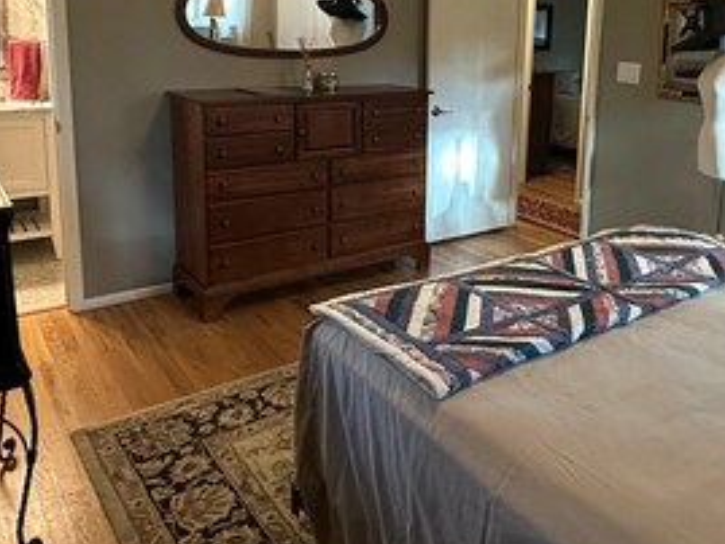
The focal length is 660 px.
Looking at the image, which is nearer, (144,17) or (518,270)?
(518,270)

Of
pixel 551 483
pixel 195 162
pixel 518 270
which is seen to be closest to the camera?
pixel 551 483

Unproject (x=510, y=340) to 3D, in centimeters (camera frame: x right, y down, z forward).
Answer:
(37, 16, 162)

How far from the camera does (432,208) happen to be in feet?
14.5

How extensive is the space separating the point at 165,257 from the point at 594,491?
2.99m

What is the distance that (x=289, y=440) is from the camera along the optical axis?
2573 mm

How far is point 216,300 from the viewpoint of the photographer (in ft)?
11.4

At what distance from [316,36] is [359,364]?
260cm

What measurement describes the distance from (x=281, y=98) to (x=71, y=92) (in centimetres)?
94

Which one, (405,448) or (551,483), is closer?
(551,483)

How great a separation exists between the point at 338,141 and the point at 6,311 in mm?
1885

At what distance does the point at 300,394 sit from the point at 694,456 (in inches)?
40.0

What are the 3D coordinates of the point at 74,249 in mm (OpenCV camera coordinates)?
(-1327, -162, 3548)

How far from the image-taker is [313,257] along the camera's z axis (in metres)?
3.64

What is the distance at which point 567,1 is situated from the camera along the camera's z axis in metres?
6.28

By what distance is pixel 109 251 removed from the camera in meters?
3.63

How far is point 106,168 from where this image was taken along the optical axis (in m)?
3.48

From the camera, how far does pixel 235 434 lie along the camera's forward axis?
263 centimetres

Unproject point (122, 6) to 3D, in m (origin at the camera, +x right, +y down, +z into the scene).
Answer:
(-1.11, -1.28, 3.23)

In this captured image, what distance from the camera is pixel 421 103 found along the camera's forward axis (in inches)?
143

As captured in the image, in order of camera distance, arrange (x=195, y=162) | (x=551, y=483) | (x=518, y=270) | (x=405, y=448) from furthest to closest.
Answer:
1. (x=195, y=162)
2. (x=518, y=270)
3. (x=405, y=448)
4. (x=551, y=483)

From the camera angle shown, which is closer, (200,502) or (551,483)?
(551,483)

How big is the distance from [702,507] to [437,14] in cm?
347
